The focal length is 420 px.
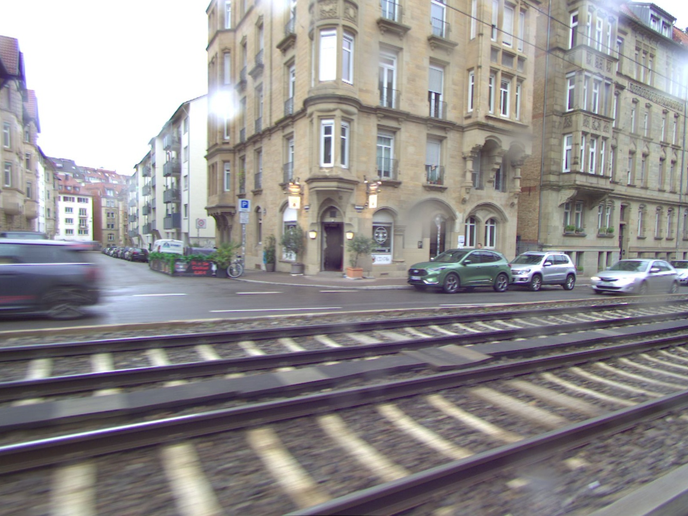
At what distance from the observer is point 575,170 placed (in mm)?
25695

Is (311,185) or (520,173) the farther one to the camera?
(520,173)

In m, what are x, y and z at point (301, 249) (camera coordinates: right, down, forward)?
(-1.99, -0.38, 19.55)

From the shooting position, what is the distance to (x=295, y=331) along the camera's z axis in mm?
7137

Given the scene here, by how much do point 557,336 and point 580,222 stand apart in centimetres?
2469

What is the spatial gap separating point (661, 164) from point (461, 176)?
73.8 feet

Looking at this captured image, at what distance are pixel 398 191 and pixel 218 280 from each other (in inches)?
360

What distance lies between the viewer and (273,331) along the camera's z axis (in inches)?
274

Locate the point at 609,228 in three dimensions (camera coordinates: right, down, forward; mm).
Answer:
(18532, -2017, 29980)

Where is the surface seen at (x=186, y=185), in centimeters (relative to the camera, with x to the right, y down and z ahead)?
(-1517, -675, 4058)

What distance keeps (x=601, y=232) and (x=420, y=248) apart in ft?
52.7

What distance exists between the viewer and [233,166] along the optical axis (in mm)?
28333

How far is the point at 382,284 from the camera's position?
16.6m

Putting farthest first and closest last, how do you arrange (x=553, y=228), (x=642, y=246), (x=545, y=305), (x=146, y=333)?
(x=642, y=246) > (x=553, y=228) > (x=545, y=305) > (x=146, y=333)

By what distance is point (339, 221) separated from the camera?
21225mm

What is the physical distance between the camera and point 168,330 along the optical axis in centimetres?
649

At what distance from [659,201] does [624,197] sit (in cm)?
553

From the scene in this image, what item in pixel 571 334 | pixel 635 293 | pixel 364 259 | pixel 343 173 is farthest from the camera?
pixel 364 259

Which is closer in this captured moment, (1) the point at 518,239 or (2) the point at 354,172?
(2) the point at 354,172

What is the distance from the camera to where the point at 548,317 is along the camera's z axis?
1008 centimetres

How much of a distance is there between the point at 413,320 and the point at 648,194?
33256mm

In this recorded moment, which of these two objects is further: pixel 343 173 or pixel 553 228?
pixel 553 228

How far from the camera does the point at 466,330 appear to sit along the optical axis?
827cm
